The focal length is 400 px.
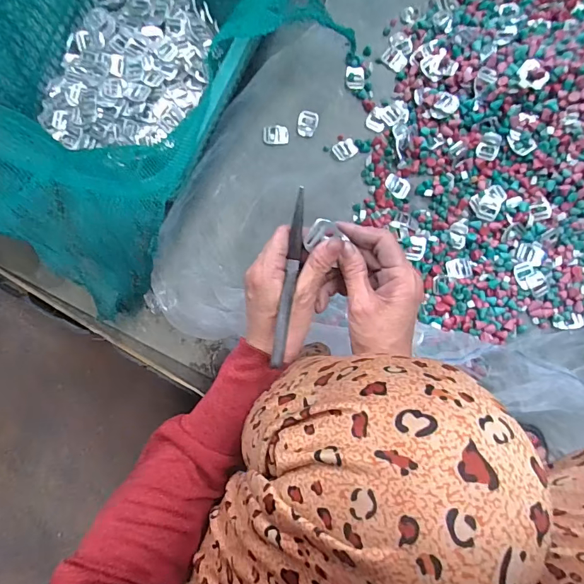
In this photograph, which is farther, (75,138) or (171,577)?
(75,138)

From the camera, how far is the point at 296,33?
0.630 meters

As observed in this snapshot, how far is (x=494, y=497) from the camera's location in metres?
0.140

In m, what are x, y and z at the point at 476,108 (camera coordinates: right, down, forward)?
(0.279, -0.278, 0.611)

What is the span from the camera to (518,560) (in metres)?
0.138

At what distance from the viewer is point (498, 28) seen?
1.984 feet

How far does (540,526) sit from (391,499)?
5.3 centimetres

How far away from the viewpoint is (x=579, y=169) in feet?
1.906

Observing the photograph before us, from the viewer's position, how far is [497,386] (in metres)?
0.561

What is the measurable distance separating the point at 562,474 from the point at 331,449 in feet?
0.869

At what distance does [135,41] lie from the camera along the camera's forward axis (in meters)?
0.594

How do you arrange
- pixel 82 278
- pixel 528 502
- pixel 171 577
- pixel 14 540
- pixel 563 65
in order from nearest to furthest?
pixel 528 502, pixel 171 577, pixel 82 278, pixel 563 65, pixel 14 540

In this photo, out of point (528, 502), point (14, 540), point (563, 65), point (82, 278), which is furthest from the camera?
point (14, 540)

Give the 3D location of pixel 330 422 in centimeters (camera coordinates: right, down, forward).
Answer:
(1.7, 5.8, 18.0)

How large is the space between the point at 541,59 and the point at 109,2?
25.27 inches

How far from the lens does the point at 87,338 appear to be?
27.89 inches

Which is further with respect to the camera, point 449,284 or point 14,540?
point 14,540

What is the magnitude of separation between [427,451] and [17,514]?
814 mm

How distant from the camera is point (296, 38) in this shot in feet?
2.062

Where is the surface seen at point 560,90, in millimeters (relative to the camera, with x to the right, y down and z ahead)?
(381, -285, 573)

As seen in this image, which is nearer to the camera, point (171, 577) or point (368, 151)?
point (171, 577)

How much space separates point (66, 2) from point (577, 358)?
3.046 ft

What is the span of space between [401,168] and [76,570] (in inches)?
24.01
